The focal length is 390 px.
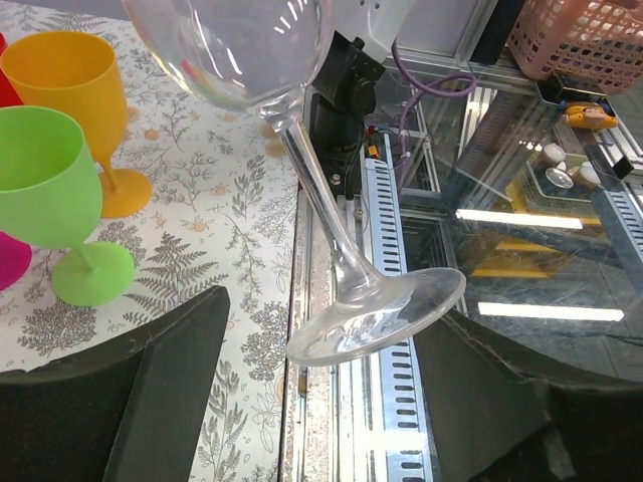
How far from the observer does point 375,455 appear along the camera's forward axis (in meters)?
0.334

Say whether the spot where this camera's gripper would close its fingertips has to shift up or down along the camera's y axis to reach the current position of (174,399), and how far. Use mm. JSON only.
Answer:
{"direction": "down", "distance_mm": 20}

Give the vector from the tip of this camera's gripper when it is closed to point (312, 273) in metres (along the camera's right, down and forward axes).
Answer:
(-0.008, 0.011, 0.279)

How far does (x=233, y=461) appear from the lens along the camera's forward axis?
0.315 metres

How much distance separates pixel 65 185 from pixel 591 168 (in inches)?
27.95

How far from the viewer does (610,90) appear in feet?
2.457

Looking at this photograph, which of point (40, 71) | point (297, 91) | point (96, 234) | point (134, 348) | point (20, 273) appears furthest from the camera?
point (96, 234)

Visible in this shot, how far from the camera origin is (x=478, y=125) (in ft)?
2.108

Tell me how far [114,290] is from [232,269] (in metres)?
0.116

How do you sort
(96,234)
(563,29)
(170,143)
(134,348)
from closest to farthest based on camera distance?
(134,348) < (96,234) < (170,143) < (563,29)

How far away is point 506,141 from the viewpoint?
62.8 centimetres

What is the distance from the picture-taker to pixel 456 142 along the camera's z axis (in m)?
0.606

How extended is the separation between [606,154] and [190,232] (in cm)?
67.7

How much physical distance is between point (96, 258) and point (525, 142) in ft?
2.095

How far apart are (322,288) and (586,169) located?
496mm

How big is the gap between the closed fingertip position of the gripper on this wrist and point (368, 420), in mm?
247

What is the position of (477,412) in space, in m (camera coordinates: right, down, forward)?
(0.033, 0.036, 0.084)

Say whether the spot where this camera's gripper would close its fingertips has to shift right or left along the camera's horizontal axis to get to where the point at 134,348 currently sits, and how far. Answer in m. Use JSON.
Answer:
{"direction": "left", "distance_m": 0.038}

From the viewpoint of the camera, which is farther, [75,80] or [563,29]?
[563,29]

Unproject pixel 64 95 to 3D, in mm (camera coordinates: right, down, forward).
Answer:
(-200, -116, 298)

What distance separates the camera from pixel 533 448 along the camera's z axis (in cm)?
6.2

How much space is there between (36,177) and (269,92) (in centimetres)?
28.2

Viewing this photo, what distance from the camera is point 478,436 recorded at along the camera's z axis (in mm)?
83

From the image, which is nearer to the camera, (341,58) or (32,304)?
(32,304)

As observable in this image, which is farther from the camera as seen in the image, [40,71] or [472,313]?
[472,313]

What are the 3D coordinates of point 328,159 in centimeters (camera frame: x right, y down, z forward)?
(0.6, -11.4, 50.9)

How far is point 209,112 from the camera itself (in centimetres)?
55.5
